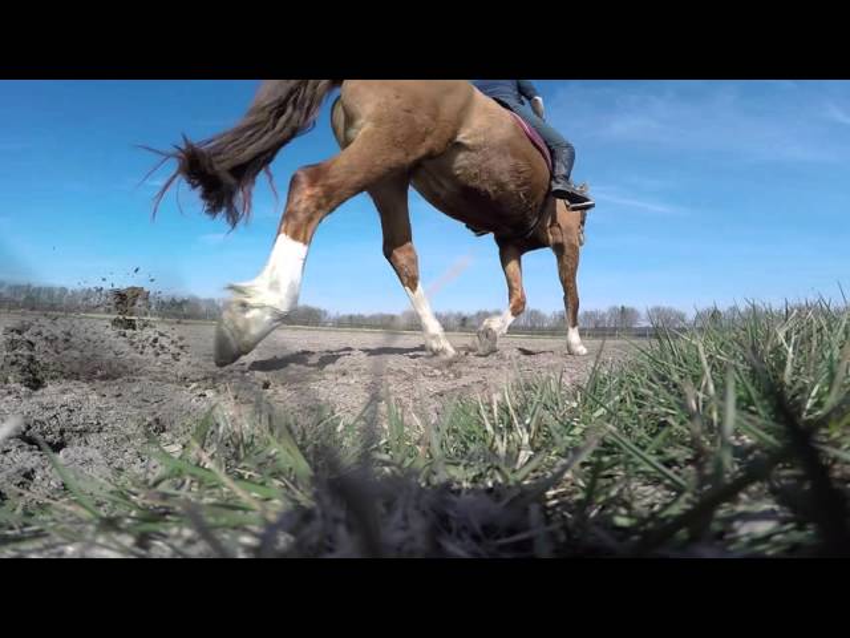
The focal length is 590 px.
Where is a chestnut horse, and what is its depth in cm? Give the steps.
Location: (384, 168)
Edge pixels: (169, 180), (583, 215)
Span in pixels = sqrt((583 - 169)**2 + (215 - 180)**2) = 415 px
Actual span ~ 172.6 cm
Distance = focal length * actual span / span in pixels = 590 * 172.6 / 415 = 245.4 cm
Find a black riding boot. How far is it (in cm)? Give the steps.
Location: (567, 186)
Edge pixels: (553, 157), (583, 209)
Span in pixels = sqrt((583 - 553)**2 + (209 - 157)**2) = 60 px
Actual span ~ 32.6 cm
Distance = focal length * actual span / span in pixels = 590 * 32.6 / 60 = 320.6 cm
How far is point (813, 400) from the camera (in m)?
0.98
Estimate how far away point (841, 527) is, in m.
0.63
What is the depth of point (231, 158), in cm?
240.5
